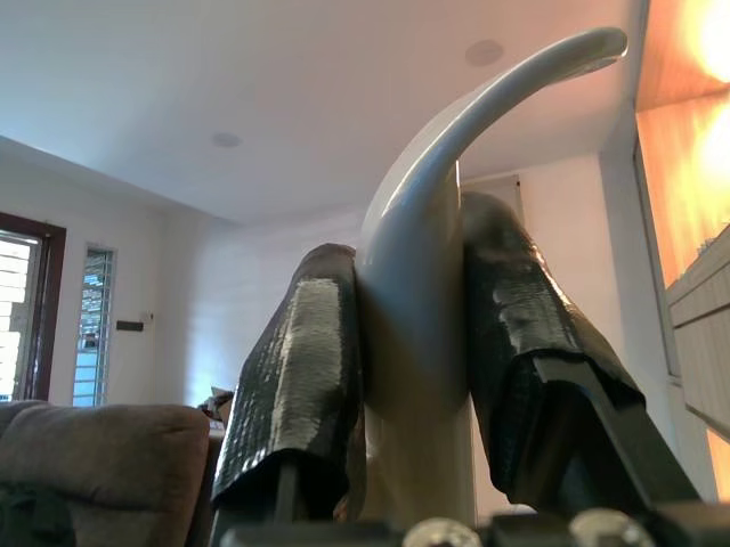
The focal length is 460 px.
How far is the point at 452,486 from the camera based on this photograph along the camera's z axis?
0.281ft

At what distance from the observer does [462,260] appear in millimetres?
76

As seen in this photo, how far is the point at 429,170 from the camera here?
0.070 metres

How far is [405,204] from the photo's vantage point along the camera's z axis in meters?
0.071

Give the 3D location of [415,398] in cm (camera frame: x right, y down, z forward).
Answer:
(0.9, 2.2, 7.7)

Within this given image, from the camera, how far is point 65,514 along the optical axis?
0.872 m

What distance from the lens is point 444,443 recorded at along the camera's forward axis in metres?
0.081

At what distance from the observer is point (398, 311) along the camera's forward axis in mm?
74

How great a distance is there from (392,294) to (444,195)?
17mm

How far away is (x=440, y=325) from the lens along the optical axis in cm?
7.4

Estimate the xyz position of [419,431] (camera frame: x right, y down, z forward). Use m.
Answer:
(0.010, 0.028, 0.079)

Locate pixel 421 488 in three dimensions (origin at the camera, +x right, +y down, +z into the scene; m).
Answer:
(0.010, 0.040, 0.083)

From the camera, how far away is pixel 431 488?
8.3 centimetres
